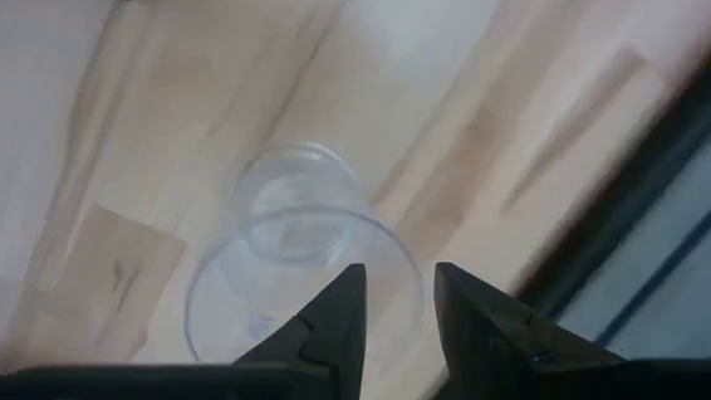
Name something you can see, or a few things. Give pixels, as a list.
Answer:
- clear cup (287,271)

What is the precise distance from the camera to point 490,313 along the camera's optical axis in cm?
7.4

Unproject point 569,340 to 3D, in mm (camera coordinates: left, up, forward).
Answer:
(-34, -22, 64)

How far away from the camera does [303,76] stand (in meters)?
0.177

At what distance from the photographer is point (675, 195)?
236mm

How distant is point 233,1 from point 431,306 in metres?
0.189

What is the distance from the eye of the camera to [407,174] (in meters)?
0.206

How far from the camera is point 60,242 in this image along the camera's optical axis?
182mm

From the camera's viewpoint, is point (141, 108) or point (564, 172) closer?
point (141, 108)

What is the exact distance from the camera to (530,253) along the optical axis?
244 millimetres

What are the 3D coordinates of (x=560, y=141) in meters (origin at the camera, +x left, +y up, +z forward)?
(-0.111, 0.031, 0.218)

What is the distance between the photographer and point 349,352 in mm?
69

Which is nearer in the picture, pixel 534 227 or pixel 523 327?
pixel 523 327

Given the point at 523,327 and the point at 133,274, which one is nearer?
the point at 523,327

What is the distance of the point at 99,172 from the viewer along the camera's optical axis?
0.174 meters

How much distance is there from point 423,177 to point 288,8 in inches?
3.96

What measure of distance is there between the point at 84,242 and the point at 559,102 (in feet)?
0.787

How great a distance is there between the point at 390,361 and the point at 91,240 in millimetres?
178
